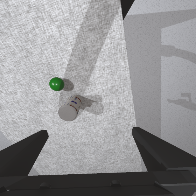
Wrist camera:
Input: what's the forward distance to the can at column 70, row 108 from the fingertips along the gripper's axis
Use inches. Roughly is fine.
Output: The can at column 70, row 108 is 7 inches ahead.
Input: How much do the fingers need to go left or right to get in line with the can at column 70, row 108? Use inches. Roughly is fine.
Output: Should be 3 inches to the left.
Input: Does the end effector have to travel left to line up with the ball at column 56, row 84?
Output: Yep
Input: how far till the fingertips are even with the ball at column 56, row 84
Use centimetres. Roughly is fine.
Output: 24 centimetres or so.
